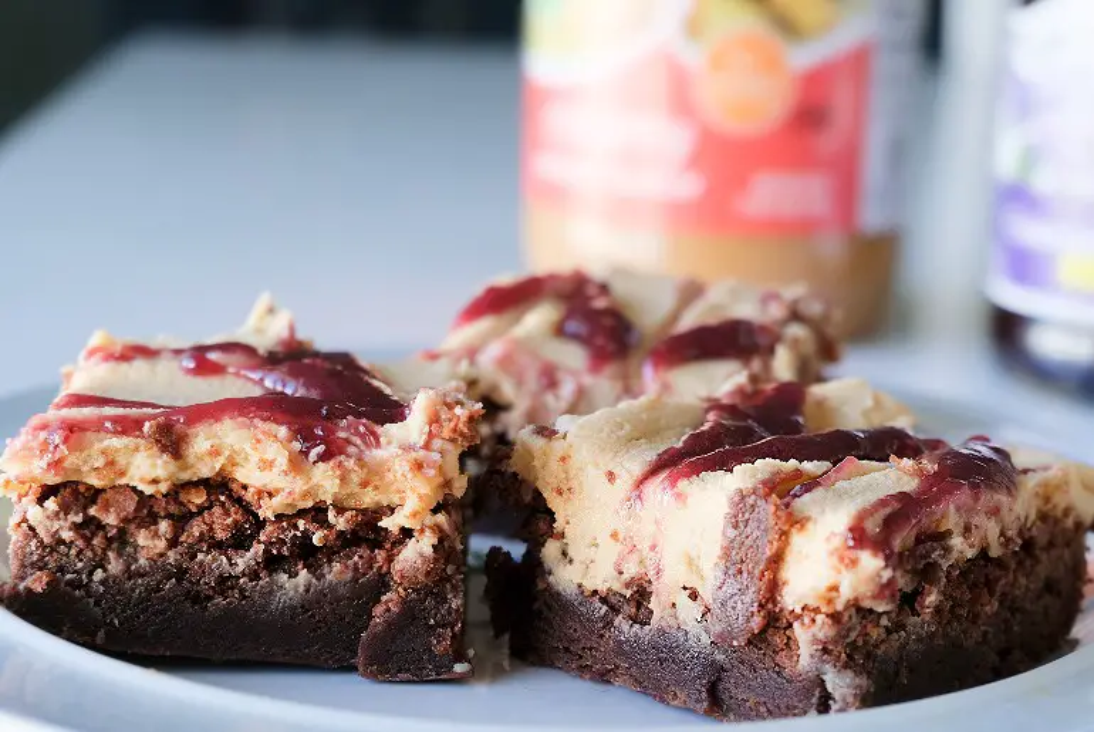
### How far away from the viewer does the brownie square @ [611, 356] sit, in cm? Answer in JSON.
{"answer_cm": 35.2}

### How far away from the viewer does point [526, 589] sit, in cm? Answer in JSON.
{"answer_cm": 32.2}

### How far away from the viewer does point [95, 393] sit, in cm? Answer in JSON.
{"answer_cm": 31.4}

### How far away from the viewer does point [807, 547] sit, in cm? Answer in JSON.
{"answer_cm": 28.8}

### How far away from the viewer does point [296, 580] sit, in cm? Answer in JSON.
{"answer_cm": 30.9}

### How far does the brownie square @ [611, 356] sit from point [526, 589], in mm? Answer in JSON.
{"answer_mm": 44}

